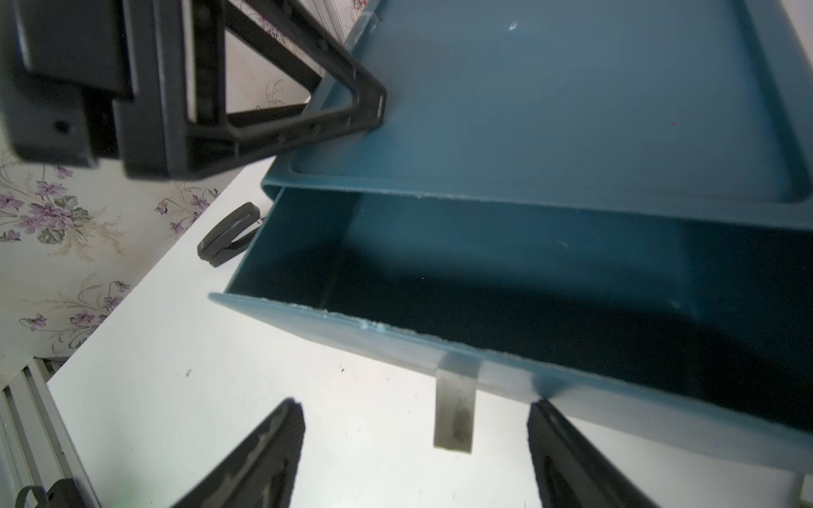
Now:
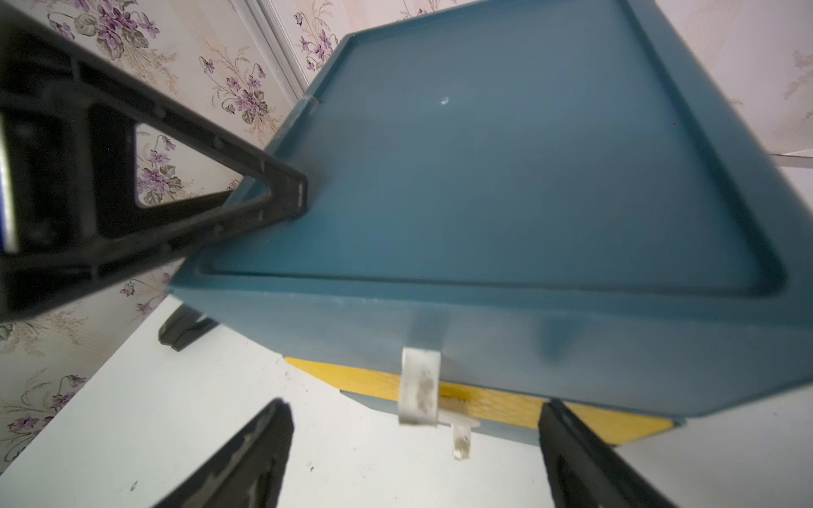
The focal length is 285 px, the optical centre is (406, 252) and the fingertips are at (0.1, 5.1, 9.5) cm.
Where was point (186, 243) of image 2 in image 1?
[295, 138]
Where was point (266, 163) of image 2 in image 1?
[357, 72]
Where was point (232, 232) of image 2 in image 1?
[325, 134]
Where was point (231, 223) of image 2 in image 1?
[325, 125]
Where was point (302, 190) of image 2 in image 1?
[382, 102]
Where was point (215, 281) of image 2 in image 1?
[305, 182]
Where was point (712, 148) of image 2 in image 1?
[775, 86]
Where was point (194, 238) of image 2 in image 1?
[300, 134]
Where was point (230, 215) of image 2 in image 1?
[326, 117]
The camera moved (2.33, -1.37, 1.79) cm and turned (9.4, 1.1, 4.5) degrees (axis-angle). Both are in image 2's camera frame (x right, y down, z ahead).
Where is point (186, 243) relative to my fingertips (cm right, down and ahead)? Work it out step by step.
Same point in image 1: (295, 138)
Lens distortion: small
Without the rotation = (295, 138) rotated by (-9.4, -1.1, -4.5) degrees = (288, 197)
Parallax in x = 288 - 186 = 102 px
Pixels from centre = 288 - 406 = -118 px
Depth = (focal length × move right - pixels from centre × move ahead) / parallax = (285 × 2.33 - (-118) × 1.79) / 102 = (664.05 - (-211.22)) / 102 = 875.27 / 102 = 8.6 cm
Right of the camera = (x - centre x) × depth / focal length = (186 - 406) × 8.6 / 285 = -6.6 cm
Down from the camera = (y - centre y) × depth / focal length = (243 - 252) × 8.6 / 285 = -0.3 cm
Offset = (right, down, depth) - fingertips = (-6.6, -0.3, 8.6) - (0.1, 5.1, 9.5) = (-6.7, -5.4, -0.9) cm
Between the fingers? no
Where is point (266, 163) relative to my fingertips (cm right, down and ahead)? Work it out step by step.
Same point in image 1: (357, 72)
Lens distortion: small
Without the rotation = (357, 72) rotated by (-9.4, -1.1, -4.5) degrees = (344, 135)
Parallax in x = 344 - 266 = 78 px
Pixels from centre = 344 - 406 = -62 px
Depth = (focal length × move right - pixels from centre × move ahead) / parallax = (285 × 2.33 - (-62) × 1.79) / 78 = (664.05 - (-110.98)) / 78 = 775.03 / 78 = 9.9 cm
Right of the camera ≈ -4.9 cm
Down from the camera ≈ -2.9 cm
Offset = (right, down, depth) - fingertips = (-4.9, -2.9, 9.9) - (0.1, 5.1, 9.5) = (-5.0, -8.0, 0.4) cm
Between the fingers? no
